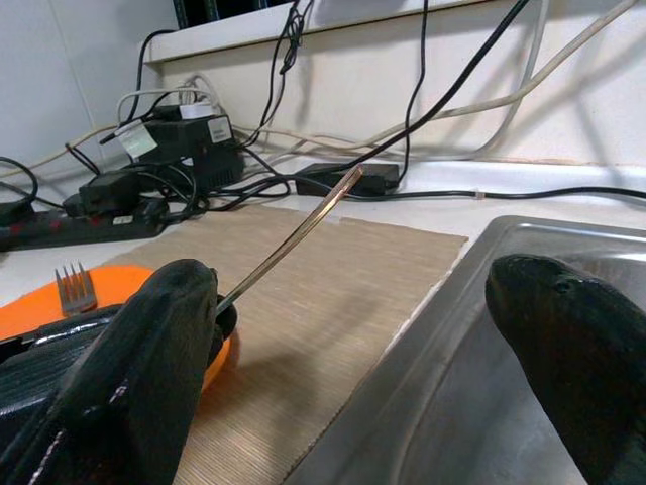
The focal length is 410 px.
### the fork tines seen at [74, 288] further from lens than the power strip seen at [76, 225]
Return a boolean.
false

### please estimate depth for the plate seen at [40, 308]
13.6 inches

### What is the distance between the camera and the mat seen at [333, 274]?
13.7 inches

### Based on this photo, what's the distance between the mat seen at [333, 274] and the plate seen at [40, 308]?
10.1 inches

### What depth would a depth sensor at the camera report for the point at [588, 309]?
2.6 inches

